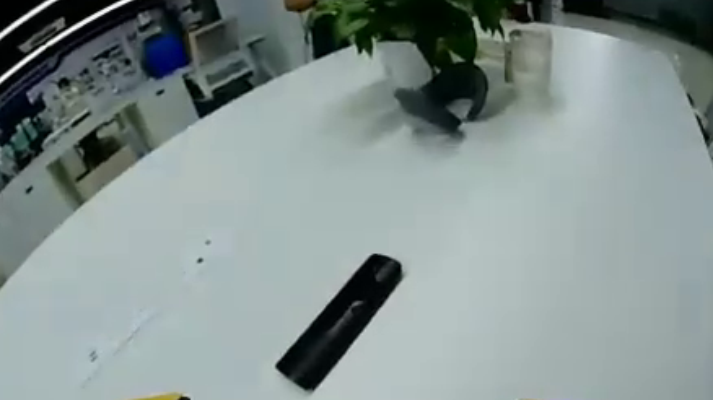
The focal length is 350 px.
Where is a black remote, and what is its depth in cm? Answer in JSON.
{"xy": [339, 321], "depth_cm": 29.5}
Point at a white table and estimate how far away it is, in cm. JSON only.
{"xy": [583, 236], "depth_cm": 31.1}
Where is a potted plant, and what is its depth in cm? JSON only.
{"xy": [420, 5], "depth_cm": 46.1}
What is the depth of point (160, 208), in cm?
54.3
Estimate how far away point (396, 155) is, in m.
0.495
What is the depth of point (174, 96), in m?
2.043
